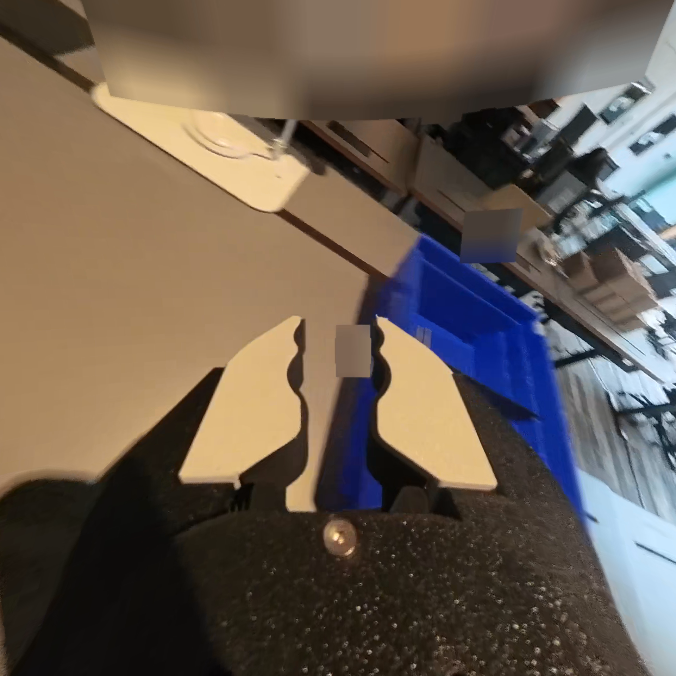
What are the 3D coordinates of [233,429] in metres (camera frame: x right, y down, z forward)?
(-0.026, 0.023, 0.071)

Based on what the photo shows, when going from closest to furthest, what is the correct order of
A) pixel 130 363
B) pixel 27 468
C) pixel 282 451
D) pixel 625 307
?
pixel 282 451, pixel 27 468, pixel 130 363, pixel 625 307

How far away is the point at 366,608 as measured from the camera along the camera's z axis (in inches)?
1.61

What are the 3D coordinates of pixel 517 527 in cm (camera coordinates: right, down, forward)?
(3.4, 3.6, 5.4)

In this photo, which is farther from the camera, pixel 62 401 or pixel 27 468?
pixel 62 401

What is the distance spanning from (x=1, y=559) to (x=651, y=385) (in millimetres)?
5884

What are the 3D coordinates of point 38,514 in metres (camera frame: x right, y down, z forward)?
(-0.183, 0.108, 0.174)

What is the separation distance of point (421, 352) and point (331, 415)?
21.1cm

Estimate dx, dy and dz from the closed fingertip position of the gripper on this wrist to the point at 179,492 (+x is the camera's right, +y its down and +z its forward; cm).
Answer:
(-3.2, 4.2, -8.5)

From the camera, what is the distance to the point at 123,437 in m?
0.208

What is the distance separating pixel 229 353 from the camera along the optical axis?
0.890 feet

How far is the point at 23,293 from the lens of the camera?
0.705 ft

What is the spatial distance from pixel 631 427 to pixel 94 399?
4.678 m

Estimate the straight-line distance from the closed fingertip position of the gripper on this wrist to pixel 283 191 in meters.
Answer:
0.330

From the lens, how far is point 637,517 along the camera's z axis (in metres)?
1.255

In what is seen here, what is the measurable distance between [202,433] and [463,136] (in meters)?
2.515

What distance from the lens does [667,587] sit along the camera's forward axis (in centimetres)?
114.2

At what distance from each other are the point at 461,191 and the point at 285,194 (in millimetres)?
1801

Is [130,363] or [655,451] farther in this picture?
[655,451]

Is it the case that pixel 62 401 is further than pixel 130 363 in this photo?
No

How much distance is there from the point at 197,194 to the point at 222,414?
1.121 ft

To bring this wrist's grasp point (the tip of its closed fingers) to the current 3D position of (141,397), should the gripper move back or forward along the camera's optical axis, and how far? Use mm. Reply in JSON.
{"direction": "forward", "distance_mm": 80}

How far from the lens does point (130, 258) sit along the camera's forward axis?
0.263m

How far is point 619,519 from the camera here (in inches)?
46.19

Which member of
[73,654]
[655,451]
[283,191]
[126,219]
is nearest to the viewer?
[73,654]

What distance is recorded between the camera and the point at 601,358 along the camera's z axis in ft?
11.920

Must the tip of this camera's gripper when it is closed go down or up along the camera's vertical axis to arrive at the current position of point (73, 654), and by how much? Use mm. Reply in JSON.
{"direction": "down", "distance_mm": 52}
